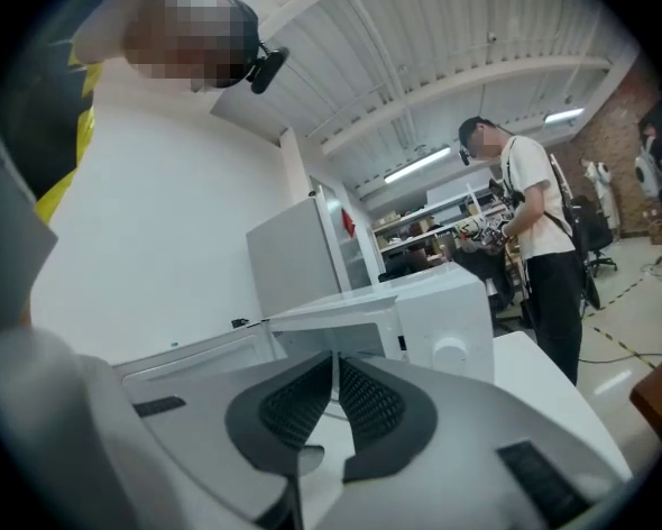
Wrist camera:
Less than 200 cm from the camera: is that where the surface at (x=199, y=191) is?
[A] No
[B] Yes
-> [B] Yes
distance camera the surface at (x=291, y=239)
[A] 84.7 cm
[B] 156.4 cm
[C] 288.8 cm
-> [A] 84.7 cm
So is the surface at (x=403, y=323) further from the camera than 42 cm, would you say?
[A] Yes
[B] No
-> [B] No
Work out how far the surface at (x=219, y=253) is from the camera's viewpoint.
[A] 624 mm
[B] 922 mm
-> [B] 922 mm
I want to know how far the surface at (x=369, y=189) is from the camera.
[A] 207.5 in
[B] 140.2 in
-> [B] 140.2 in
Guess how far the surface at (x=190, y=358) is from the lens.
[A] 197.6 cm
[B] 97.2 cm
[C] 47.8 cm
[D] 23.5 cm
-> [D] 23.5 cm
